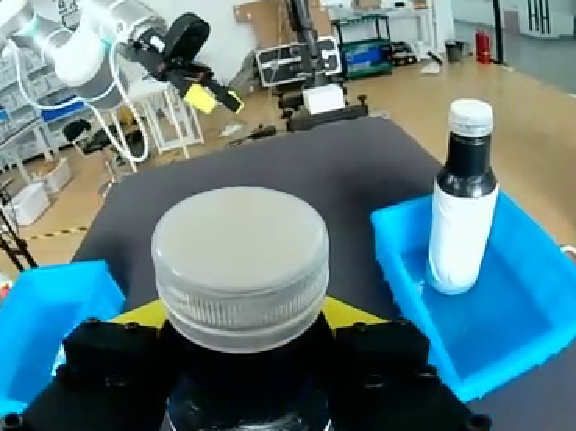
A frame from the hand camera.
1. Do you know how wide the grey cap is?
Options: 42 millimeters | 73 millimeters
42 millimeters
